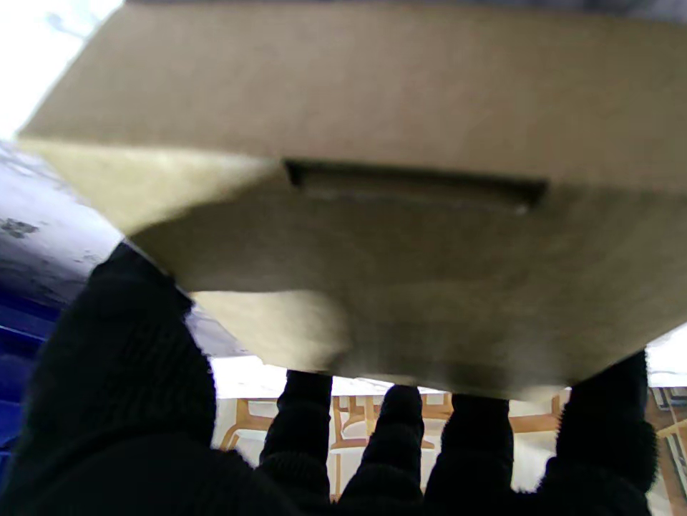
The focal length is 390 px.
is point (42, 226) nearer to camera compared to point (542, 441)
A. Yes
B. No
A
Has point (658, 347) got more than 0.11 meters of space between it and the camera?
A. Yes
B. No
A
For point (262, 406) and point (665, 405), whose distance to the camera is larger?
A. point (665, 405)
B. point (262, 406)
B
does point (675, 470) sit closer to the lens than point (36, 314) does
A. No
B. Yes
A
